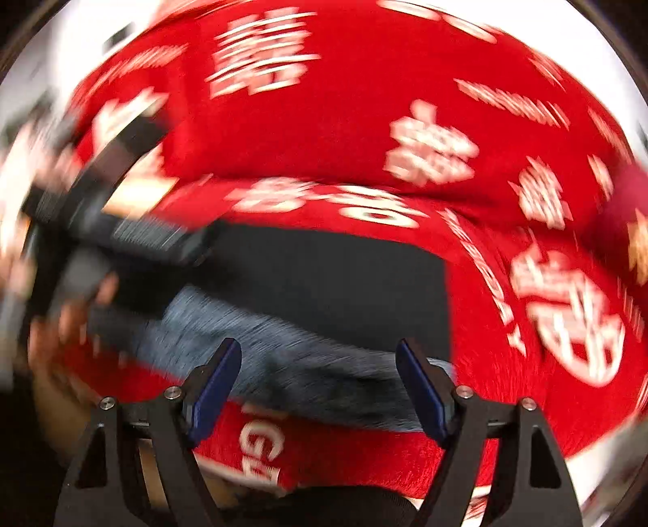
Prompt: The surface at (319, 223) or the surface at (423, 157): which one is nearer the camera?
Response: The surface at (319, 223).

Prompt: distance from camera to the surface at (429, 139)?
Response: About 42.3 cm.

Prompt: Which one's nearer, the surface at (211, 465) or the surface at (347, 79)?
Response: The surface at (211, 465).

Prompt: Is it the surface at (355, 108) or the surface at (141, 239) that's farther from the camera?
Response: The surface at (355, 108).

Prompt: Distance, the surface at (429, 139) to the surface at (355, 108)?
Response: About 16.5 cm.

